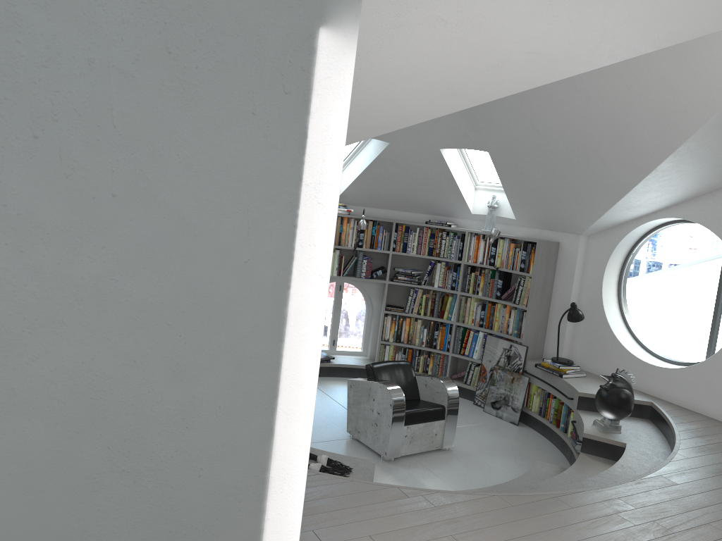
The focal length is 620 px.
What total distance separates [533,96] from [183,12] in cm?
383

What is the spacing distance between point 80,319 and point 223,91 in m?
0.87

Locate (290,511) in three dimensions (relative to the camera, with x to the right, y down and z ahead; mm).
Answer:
(-278, 1020, 2450)

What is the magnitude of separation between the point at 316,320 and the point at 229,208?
55 cm

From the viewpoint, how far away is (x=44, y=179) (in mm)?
1860

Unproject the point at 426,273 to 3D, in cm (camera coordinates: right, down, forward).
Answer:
(82, 27, 782)

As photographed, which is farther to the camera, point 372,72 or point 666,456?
point 666,456

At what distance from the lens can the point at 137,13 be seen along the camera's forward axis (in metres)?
1.92

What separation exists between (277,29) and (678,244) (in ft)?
119

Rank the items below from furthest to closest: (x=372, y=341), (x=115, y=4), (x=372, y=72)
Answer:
(x=372, y=341) > (x=372, y=72) > (x=115, y=4)

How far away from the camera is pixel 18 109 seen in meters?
1.80

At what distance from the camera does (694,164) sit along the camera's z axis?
5.04 meters

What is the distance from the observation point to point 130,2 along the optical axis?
1.91m

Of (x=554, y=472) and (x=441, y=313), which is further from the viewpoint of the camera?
(x=441, y=313)

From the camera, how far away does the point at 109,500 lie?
2090 millimetres

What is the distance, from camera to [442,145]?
22.2 feet

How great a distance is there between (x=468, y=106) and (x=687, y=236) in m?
34.4

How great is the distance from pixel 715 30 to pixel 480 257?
4.53 m

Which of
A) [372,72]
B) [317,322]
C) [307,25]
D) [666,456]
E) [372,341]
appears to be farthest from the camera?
[372,341]

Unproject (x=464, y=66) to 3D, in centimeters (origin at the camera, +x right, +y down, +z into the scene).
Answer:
(55, -97, 329)

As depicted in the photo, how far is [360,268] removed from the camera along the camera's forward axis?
7809mm

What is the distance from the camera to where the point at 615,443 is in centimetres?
528

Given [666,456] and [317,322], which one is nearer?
[317,322]
